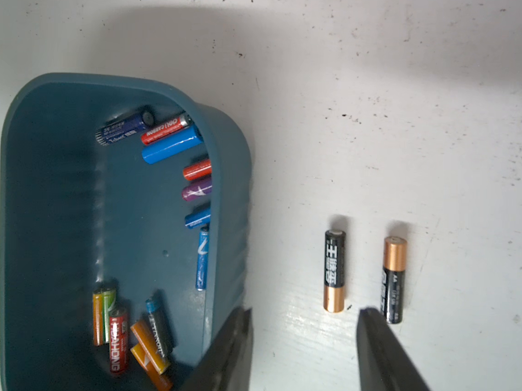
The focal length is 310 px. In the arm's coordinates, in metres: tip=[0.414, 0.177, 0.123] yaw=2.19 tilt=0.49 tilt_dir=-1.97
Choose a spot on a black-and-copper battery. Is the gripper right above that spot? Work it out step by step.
Black-and-copper battery: at (334, 238)
Where the gripper would land: (345, 223)
Gap right in the picture ≈ -0.006 m
Gap up in the picture ≈ -0.007 m
Picture right, in the arm's axes = (cos(yaw), sin(yaw)) = (cos(2.19), sin(2.19)) = (-0.580, 0.814)
Picture up, in the arm's axes = (-sin(yaw), cos(yaw)) = (-0.814, -0.580)
Move = gap right * picture right + gap up * picture up = -0.006 * (-0.580, 0.814) + (-0.007) * (-0.814, -0.580) = (0.009, -0.001) m
New position = tip + move = (0.414, 0.177) + (0.009, -0.001) = (0.423, 0.176) m
Distance to move = sqrt(0.009^2 + (-0.001)^2) = 0.009 m
Lined up (within 0.02 m)? 0.009 < 0.02, so yes
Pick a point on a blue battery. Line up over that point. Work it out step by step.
Blue battery: at (184, 138)
Where the gripper would land: (345, 223)
Gap right in the picture ≈ -0.115 m
Gap up in the picture ≈ 0.052 m
Picture right, in the arm's axes = (cos(yaw), sin(yaw)) = (cos(2.19), sin(2.19)) = (-0.580, 0.814)
Picture up, in the arm's axes = (-sin(yaw), cos(yaw)) = (-0.814, -0.580)
Move = gap right * picture right + gap up * picture up = -0.115 * (-0.580, 0.814) + 0.052 * (-0.814, -0.580) = (0.024, -0.124) m
New position = tip + move = (0.414, 0.177) + (0.024, -0.124) = (0.438, 0.053) m
Distance to move = sqrt(0.024^2 + (-0.124)^2) = 0.126 m
Lined up before moving (within 0.02 m)? 0.126 >= 0.02, so no
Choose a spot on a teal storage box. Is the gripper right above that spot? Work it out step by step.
Teal storage box: at (92, 209)
Where the gripper would land: (345, 223)
Gap right in the picture ≈ -0.210 m
Gap up in the picture ≈ -0.005 m, after correcting for the viewing angle (in raw pixels, the point is above the landing spot)
Picture right, in the arm's axes = (cos(yaw), sin(yaw)) = (cos(2.19), sin(2.19)) = (-0.580, 0.814)
Picture up, in the arm's axes = (-sin(yaw), cos(yaw)) = (-0.814, -0.580)
Move = gap right * picture right + gap up * picture up = -0.210 * (-0.580, 0.814) + (-0.005) * (-0.814, -0.580) = (0.126, -0.168) m
New position = tip + move = (0.414, 0.177) + (0.126, -0.168) = (0.540, 0.009) m
Distance to move = sqrt(0.126^2 + (-0.168)^2) = 0.210 m
Lined up (within 0.02 m)? 0.210 >= 0.02, so no
